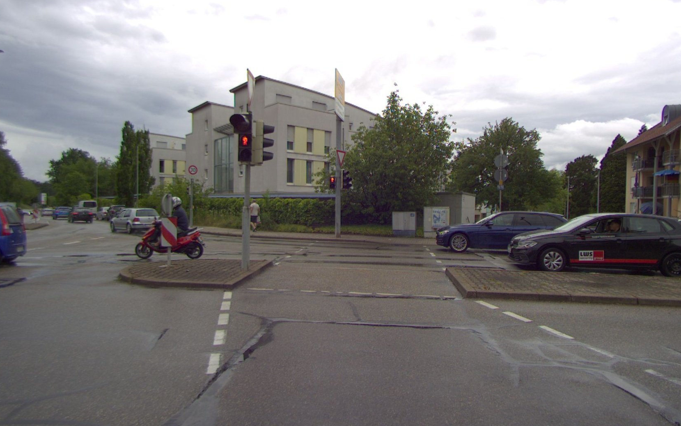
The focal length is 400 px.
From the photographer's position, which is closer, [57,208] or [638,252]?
[638,252]

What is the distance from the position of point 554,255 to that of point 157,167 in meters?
66.5

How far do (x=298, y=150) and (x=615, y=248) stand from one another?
2926 cm

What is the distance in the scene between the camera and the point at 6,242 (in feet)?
29.5

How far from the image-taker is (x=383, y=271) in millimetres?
8100

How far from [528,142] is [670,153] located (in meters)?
11.9

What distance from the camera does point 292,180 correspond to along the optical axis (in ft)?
117

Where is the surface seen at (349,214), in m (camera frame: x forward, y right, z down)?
(23.34, 0.52, 0.09)

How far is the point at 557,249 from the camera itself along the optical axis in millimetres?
9408

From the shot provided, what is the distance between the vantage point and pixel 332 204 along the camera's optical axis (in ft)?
73.2

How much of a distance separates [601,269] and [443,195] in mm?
13826

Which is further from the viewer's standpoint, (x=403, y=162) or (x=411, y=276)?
(x=403, y=162)

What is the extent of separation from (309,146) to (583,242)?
1162 inches

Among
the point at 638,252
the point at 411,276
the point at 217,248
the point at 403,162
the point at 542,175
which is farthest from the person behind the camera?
the point at 542,175

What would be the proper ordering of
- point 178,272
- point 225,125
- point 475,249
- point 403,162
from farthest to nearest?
point 225,125 → point 403,162 → point 475,249 → point 178,272

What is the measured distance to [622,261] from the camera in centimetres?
920

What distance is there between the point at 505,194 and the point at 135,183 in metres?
42.4

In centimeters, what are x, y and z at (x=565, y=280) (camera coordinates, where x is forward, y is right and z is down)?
(731, 409, 118)

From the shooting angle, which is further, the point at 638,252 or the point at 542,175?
the point at 542,175

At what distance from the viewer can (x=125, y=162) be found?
58.1 m

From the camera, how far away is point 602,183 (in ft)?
247

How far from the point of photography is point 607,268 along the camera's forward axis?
9.59m

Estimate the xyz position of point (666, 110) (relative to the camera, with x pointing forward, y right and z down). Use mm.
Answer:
(39460, 32218, -9748)
